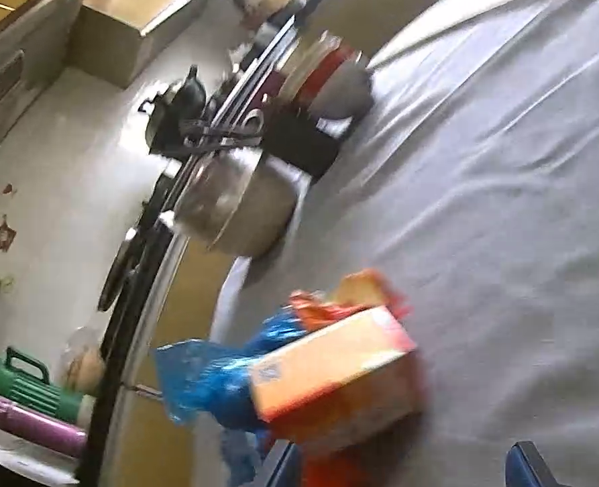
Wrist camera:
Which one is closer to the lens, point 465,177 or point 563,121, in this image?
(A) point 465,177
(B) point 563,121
(B) point 563,121
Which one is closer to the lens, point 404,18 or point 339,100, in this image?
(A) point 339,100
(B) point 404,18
(A) point 339,100
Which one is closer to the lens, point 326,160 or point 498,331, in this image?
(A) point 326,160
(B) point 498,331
(B) point 498,331
